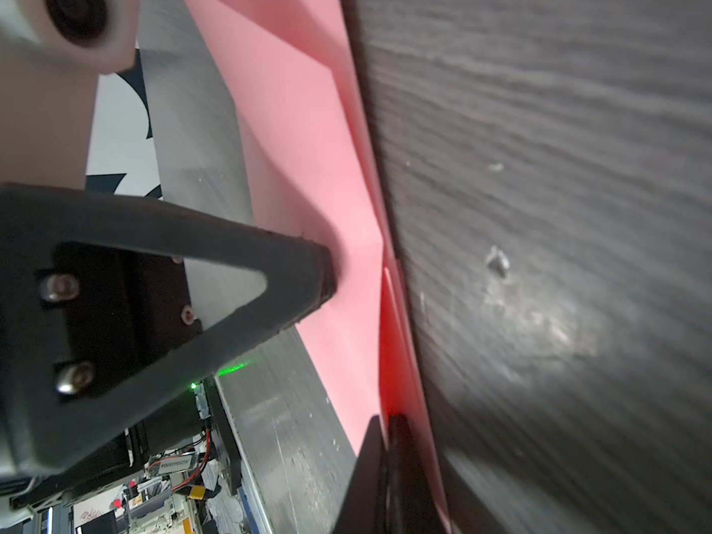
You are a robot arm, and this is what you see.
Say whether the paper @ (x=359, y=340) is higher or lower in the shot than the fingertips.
higher
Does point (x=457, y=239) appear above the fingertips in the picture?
yes
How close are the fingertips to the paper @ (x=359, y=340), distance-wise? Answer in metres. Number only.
0.025
